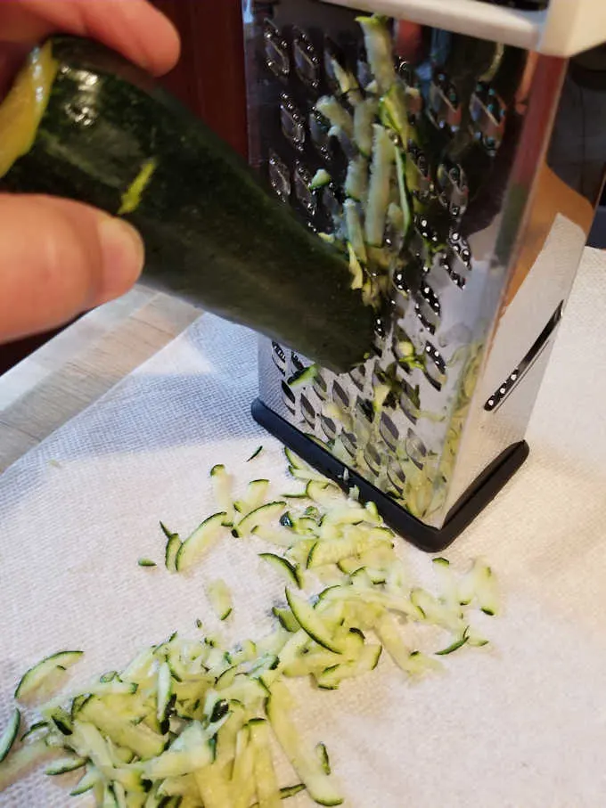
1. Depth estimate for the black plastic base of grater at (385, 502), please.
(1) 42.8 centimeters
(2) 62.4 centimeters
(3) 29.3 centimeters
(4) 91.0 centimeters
1
